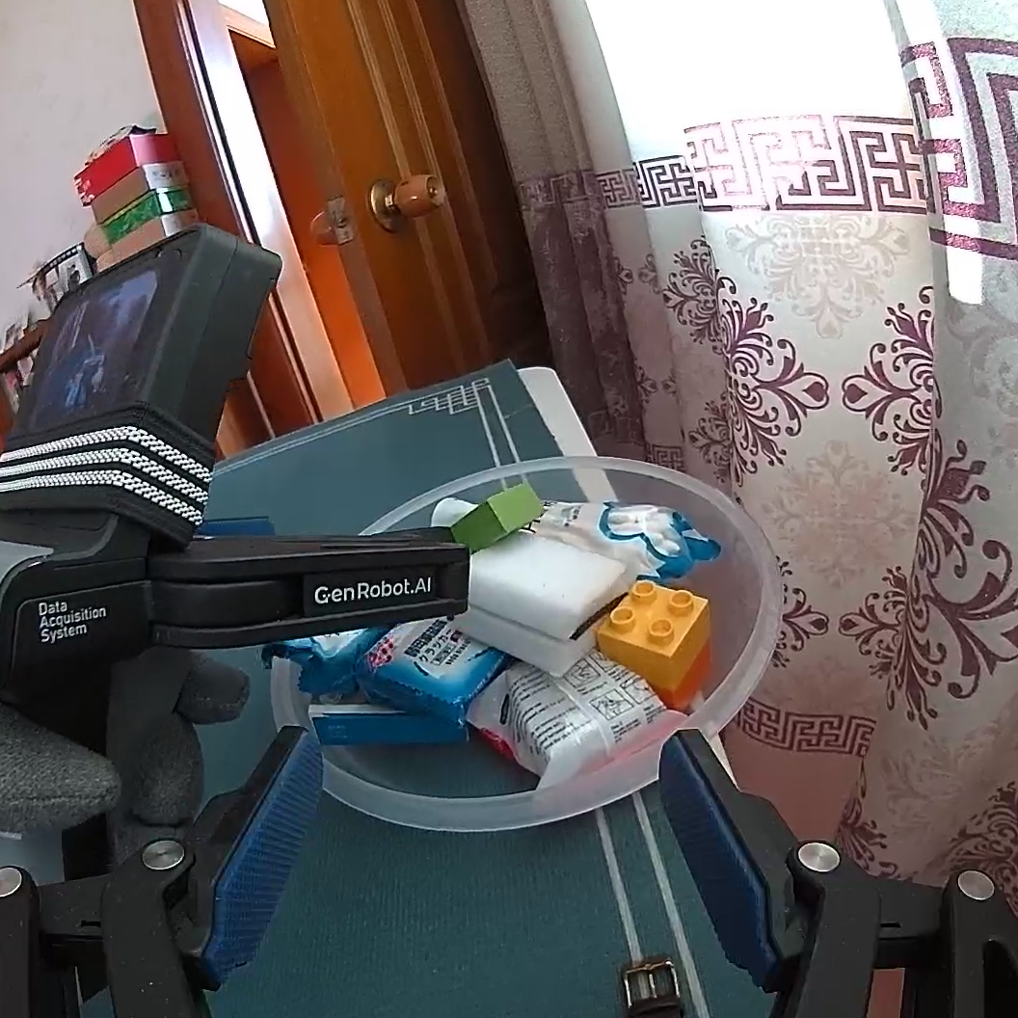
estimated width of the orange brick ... 3.7cm
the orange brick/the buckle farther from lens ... the orange brick
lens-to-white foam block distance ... 20.5cm
